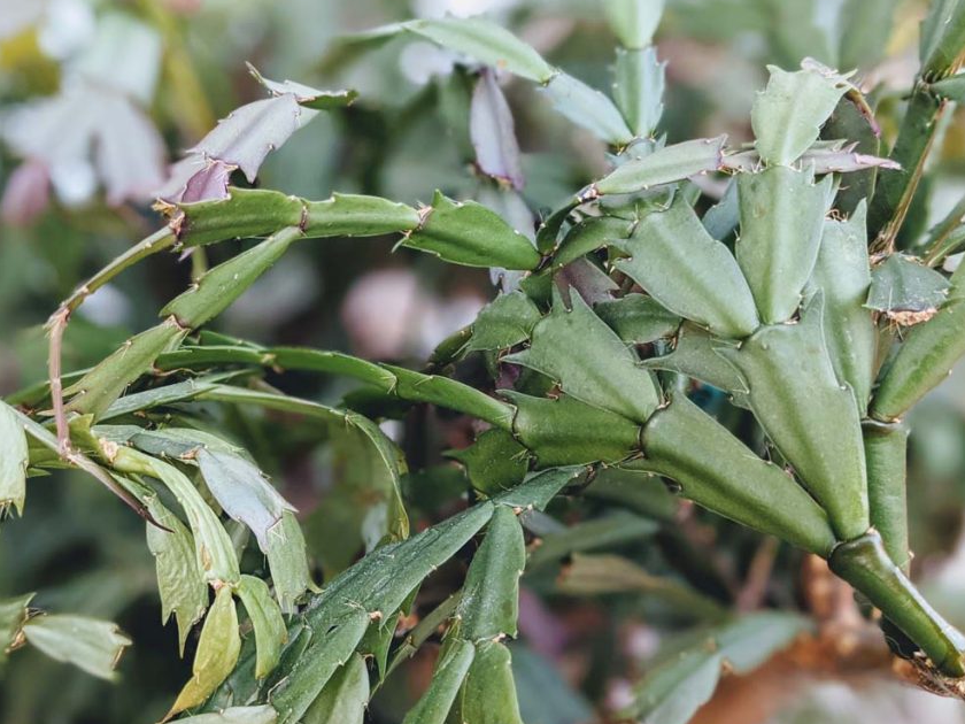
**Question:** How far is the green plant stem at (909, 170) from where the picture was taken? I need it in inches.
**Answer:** 13.1 in

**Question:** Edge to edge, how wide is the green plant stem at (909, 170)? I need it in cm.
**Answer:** 0.9 cm

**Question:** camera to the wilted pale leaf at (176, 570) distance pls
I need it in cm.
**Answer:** 29.4 cm

